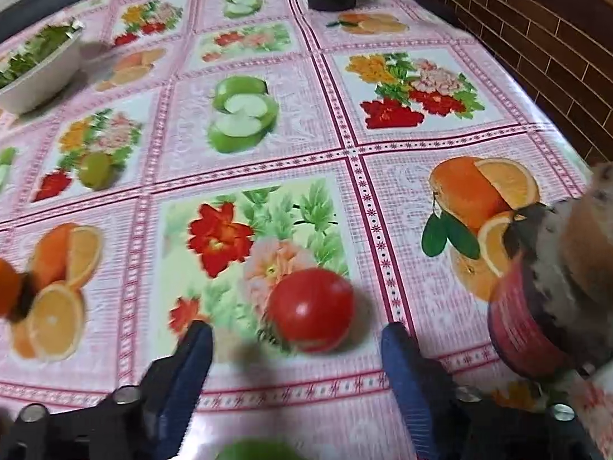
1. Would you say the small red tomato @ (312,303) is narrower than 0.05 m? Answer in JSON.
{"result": true}
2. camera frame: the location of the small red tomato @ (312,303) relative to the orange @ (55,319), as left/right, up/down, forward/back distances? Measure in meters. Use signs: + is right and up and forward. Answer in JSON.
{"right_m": 0.137, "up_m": 0.021, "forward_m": -0.032}
